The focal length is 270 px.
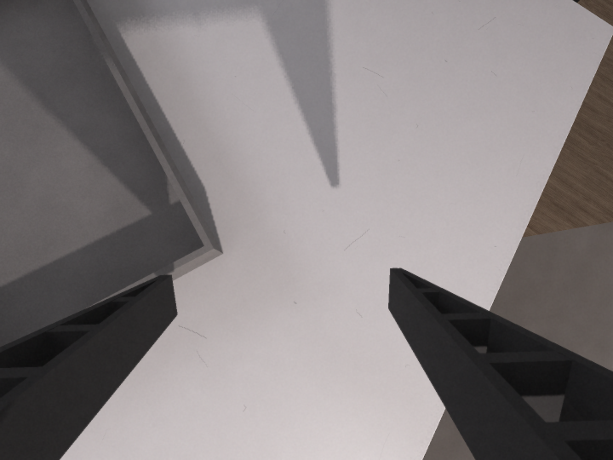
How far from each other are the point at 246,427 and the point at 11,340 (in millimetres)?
120

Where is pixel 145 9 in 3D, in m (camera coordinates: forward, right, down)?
(0.173, -0.102, -0.139)

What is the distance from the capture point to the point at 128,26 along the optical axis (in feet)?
0.557

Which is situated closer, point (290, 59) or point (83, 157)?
point (83, 157)

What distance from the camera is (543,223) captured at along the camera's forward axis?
1046 millimetres

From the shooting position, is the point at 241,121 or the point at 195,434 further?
the point at 241,121

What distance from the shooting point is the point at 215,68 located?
0.563ft

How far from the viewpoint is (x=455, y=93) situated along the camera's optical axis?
7.44 inches

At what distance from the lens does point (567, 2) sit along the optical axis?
217mm

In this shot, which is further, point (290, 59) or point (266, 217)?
point (290, 59)

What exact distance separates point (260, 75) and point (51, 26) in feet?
0.405

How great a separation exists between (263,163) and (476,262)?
0.143 meters

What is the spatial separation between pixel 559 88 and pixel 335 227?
0.200 metres

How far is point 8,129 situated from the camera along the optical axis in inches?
5.82

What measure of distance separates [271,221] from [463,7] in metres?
0.216

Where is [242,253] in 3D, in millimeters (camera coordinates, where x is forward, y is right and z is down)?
(153, -36, 13)

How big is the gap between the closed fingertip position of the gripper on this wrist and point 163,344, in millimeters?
77

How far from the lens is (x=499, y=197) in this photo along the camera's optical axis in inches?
7.02

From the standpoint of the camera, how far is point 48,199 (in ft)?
0.471

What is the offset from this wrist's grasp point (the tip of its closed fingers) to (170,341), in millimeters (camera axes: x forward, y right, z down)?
(30, -60, 32)

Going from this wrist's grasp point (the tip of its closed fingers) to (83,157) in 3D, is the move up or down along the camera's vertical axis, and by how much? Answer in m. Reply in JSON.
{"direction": "up", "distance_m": 0.065}

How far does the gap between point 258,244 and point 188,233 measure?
0.038 metres

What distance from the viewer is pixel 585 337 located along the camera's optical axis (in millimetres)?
331

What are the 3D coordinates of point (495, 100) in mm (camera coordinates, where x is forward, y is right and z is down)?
(192, 133, -90)
